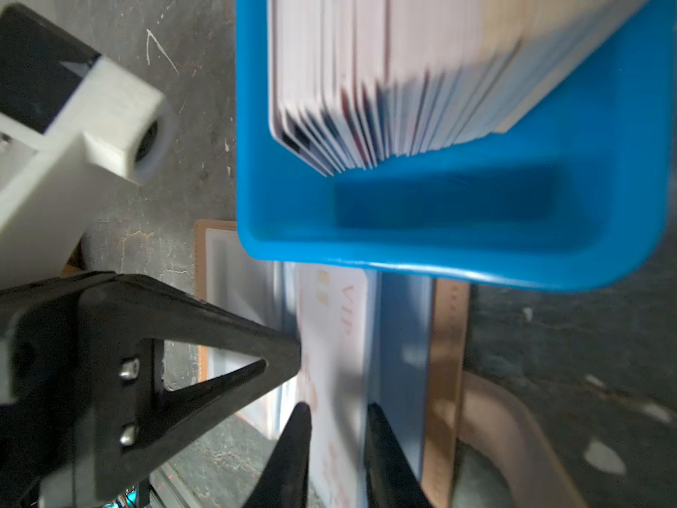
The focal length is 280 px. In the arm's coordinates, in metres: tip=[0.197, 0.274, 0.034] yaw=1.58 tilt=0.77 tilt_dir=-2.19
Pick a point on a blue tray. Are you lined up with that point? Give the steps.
Blue tray: at (455, 260)
Where the gripper would land if lowered straight down: (355, 406)
Gap right in the image ~ 0.040 m
Gap up in the image ~ 0.052 m
Image right, in the arm's axes = (cos(yaw), sin(yaw)) = (cos(1.58), sin(1.58)) = (-0.009, 1.000)
Image up, in the arm's axes = (-sin(yaw), cos(yaw)) = (-1.000, -0.009)
Move = gap right * image right + gap up * image up = 0.040 * (-0.009, 1.000) + 0.052 * (-1.000, -0.009) = (-0.052, 0.040) m
Goal = tip + move = (0.197, 0.274) + (-0.052, 0.040) = (0.145, 0.314) m
Distance to move = sqrt((-0.052)**2 + 0.040**2) = 0.066 m
Lined up (within 0.02 m)? 0.066 >= 0.02, so no
